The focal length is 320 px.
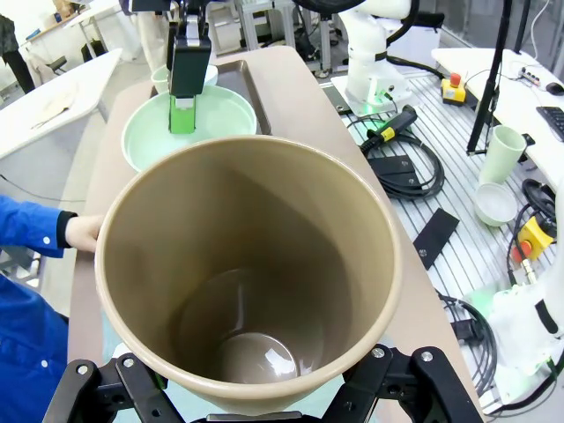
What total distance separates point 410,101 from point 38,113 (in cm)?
141.3

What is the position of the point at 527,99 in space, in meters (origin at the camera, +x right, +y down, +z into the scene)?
(0.863, -0.409, 0.795)

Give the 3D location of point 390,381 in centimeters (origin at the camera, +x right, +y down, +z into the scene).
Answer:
(3.8, 5.3, 9.1)

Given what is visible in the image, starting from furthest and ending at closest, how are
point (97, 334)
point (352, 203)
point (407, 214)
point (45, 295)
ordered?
point (45, 295), point (407, 214), point (97, 334), point (352, 203)

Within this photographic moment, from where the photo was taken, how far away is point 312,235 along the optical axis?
149 mm

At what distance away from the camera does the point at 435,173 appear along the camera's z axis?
725 millimetres

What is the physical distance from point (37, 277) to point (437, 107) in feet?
7.35

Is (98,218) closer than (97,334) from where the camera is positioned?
No

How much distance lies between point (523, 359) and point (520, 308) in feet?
0.34

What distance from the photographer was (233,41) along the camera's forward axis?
3.15 metres

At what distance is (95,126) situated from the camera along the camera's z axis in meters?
2.44

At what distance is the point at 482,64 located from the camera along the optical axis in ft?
3.06

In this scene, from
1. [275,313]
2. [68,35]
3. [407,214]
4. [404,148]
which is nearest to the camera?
[275,313]

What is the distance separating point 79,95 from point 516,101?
1579 mm

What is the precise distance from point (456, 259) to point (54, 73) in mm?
4220

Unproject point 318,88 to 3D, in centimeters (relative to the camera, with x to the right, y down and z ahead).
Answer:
(10.9, -32.8, 75.8)

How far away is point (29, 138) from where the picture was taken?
91.1 cm

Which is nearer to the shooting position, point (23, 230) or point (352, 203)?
point (352, 203)

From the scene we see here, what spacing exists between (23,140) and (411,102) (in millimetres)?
1371

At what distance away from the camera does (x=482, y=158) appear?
750mm

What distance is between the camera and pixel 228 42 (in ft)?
10.34

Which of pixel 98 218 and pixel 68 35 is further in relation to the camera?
pixel 68 35

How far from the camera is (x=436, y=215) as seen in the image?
650mm
